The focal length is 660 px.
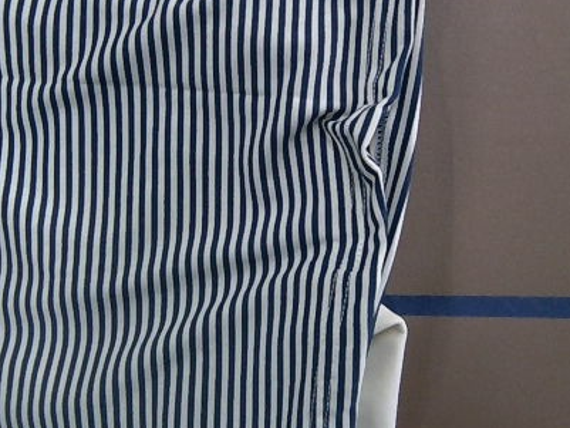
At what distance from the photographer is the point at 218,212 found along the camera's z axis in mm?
312

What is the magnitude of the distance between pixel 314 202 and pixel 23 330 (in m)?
0.156

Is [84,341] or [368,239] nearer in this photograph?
[368,239]

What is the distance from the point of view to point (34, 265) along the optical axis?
1.061 feet

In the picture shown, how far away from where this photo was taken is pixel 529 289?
303 millimetres

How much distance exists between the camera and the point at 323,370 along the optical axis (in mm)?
298

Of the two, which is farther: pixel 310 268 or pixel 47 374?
pixel 47 374

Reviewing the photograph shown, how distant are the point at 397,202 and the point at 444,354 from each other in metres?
0.075

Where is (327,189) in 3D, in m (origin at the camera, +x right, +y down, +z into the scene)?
(0.020, -0.011, 0.303)

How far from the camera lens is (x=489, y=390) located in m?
0.305

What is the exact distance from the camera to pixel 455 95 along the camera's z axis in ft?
1.003

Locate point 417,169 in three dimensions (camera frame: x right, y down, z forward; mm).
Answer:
(62, -21, 308)

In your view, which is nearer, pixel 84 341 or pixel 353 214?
pixel 353 214

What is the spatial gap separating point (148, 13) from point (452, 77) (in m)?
0.147

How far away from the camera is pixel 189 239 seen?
31.1cm

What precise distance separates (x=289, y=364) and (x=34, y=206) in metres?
0.146

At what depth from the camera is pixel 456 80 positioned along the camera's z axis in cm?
30.5

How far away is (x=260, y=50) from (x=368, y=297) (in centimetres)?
12.3

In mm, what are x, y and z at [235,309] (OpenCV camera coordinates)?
(-23, 44, 306)

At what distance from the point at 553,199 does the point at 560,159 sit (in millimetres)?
19

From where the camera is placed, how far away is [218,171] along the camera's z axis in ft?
1.028
